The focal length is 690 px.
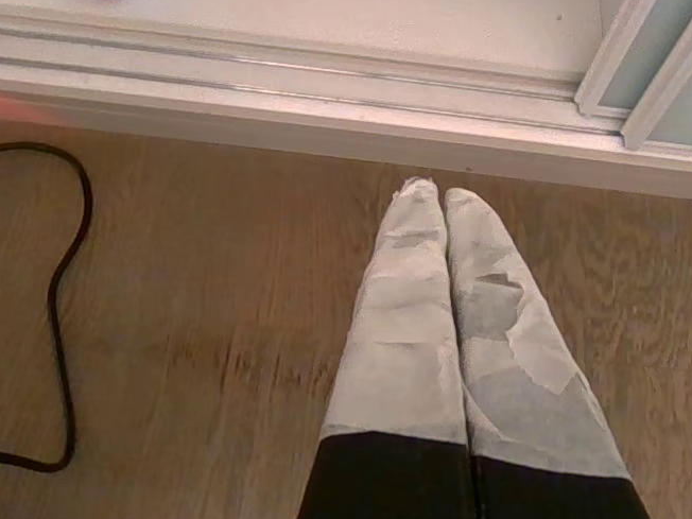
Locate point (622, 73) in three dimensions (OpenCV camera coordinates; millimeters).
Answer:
(293, -197, 705)

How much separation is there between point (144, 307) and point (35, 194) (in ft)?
0.637

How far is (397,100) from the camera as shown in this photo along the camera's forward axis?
77.8cm

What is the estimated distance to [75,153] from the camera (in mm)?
817

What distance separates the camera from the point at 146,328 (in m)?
0.733

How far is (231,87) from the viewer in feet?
2.550

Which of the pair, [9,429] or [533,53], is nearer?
[9,429]

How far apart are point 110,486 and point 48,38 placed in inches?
19.87

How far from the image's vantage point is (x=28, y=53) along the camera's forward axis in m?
0.786

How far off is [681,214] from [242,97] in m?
0.544

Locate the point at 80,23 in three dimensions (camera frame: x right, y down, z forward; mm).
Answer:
(-310, -275, 800)

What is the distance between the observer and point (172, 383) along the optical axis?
0.711m

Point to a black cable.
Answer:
(54, 315)

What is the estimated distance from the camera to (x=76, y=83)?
30.48 inches

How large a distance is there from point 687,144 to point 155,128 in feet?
2.018

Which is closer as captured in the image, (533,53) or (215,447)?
(215,447)

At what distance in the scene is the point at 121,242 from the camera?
77.2cm
